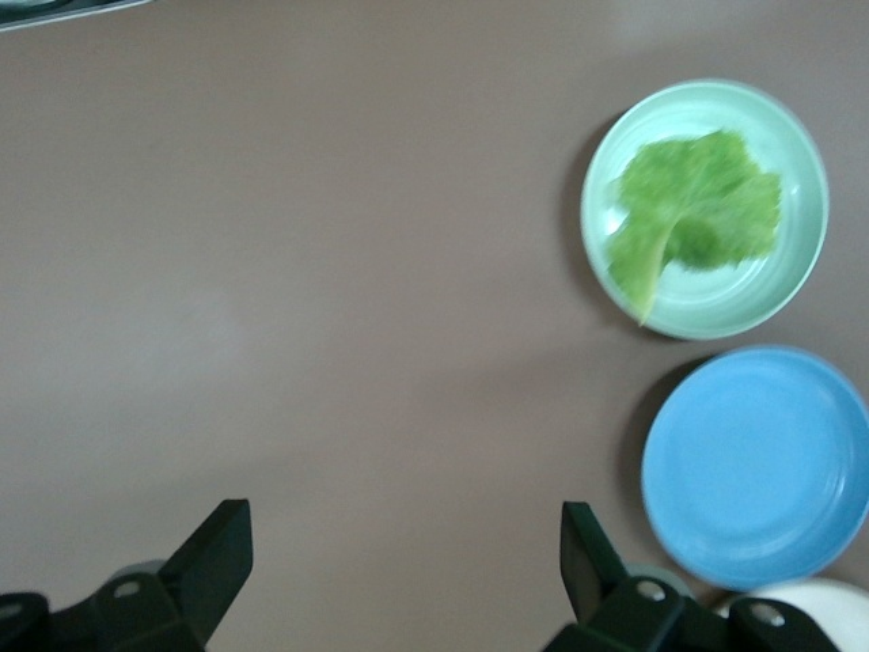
(1) In a straight line, is the lettuce more than 20 cm from where the gripper's fingertips are?
Solution: yes
(2) Would you say the claw sits to the right of the green plate at (725, 302)?
Solution: no
(3) In the frame, are the jaws right or left of the blue plate at (755, 458)?
Solution: left
(4) The green plate at (725, 302) stays where it is. Does the blue plate at (755, 458) need to move up or down in the image to get there?
Solution: up
